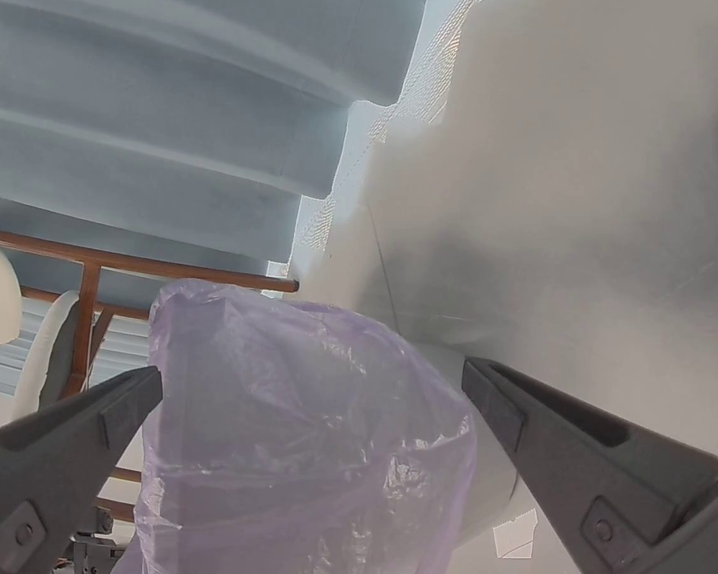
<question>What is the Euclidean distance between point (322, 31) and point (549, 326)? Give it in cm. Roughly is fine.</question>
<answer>about 37 centimetres</answer>
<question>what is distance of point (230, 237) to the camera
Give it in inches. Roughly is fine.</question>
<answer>about 23 inches</answer>
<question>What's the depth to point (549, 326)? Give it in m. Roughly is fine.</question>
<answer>about 0.24 metres</answer>
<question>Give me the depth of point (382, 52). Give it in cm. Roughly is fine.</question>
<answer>about 34 centimetres</answer>
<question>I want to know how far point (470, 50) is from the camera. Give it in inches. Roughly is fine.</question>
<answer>about 12 inches</answer>
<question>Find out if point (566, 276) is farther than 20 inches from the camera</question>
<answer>no</answer>
